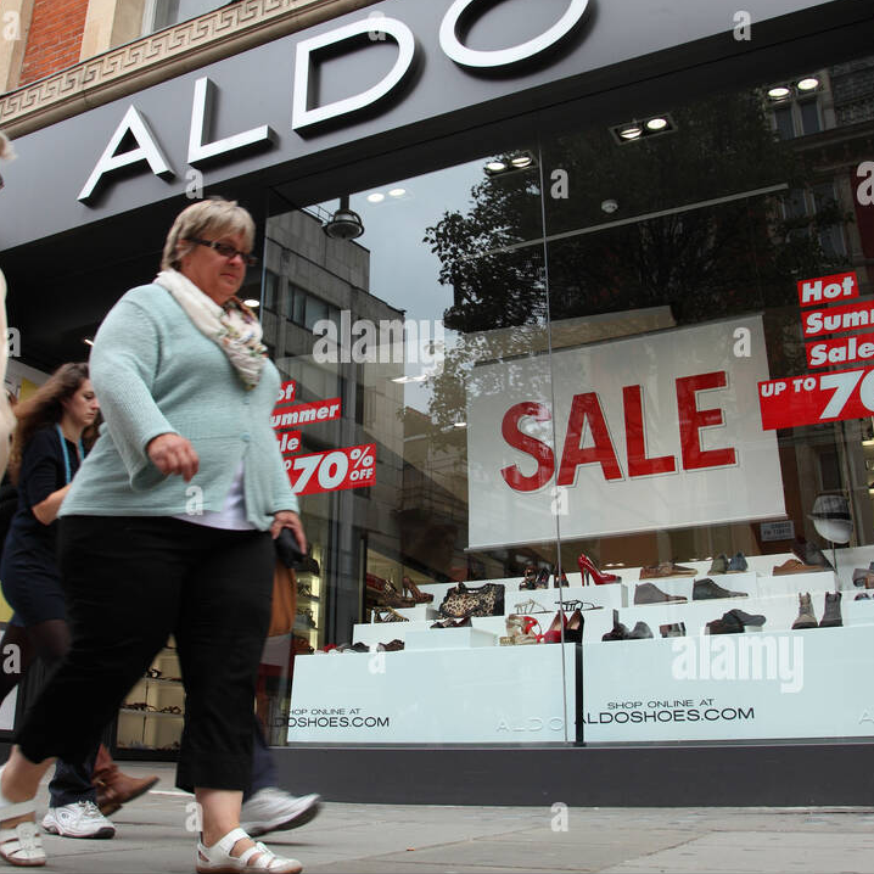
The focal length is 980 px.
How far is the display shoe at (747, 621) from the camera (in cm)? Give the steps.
Edge pixels: (722, 616), (766, 621)
True size across the view ~ 24.2 cm
Size in the image = sqrt((766 - 722)**2 + (621 - 616)**2) = 44 px
Depth = focal length * true size / size in the image = 980 * 24.2 / 44 = 539.0 cm
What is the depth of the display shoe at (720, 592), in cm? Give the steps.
Edge pixels: (691, 596), (747, 593)
True size across the view ~ 33.2 cm
Size in the image = sqrt((747 - 691)**2 + (596 - 593)**2) = 56 px
Depth = focal length * true size / size in the image = 980 * 33.2 / 56 = 581.0 cm
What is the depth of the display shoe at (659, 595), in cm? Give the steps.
Edge pixels: (633, 597), (688, 598)
True size across the view ~ 33.3 cm
Size in the image = sqrt((688 - 633)**2 + (598 - 597)**2) = 55 px
Depth = focal length * true size / size in the image = 980 * 33.3 / 55 = 593.3 cm
